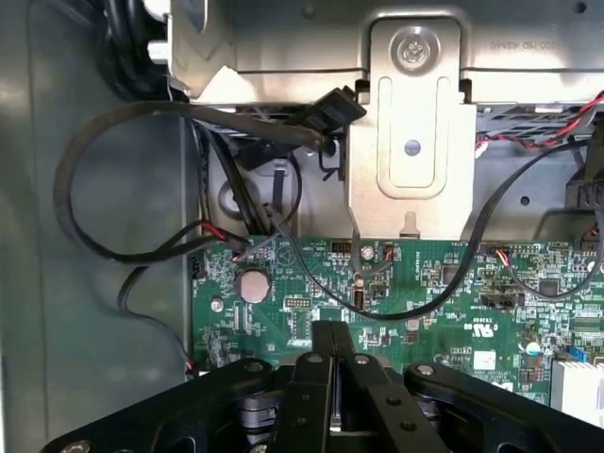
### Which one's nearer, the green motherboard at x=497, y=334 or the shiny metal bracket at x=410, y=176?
The shiny metal bracket, by the look of it.

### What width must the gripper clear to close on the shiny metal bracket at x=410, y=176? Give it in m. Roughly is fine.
Probably around 0.05 m.

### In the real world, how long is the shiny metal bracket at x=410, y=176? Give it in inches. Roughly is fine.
I'd guess 3 in.

